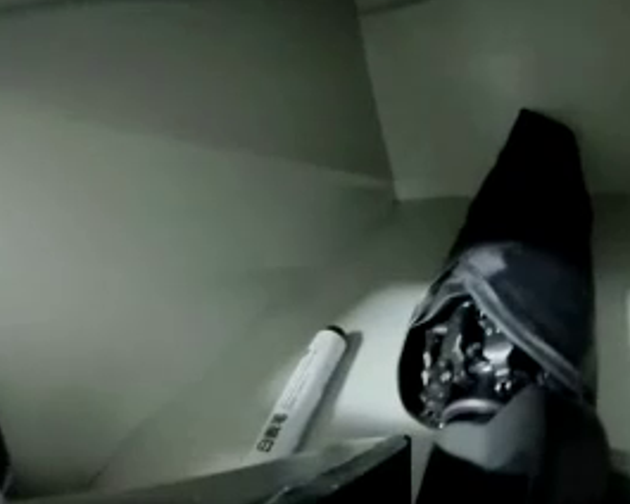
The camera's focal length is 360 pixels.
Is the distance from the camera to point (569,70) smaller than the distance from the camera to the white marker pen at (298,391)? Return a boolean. false
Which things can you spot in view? A white printed marker-like cylinder and a dark object with a shiny, open interior.
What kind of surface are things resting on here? They rest on a plain, pale, smooth surface with walls or panels rising around it.
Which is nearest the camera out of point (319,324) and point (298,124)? point (319,324)
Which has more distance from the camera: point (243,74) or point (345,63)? point (345,63)
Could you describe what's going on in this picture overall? This is a dim, greenish-grey view of a plain, pale space with angled panels. A white cylindrical item with dark printing and a dark end lies near the bottom, partly hidden by a dark edge. On the right is a long dark object with an opening that shows shiny, jumbled bits inside.
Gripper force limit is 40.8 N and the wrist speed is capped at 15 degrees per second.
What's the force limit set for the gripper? The gripper force limit is 40.8 N.
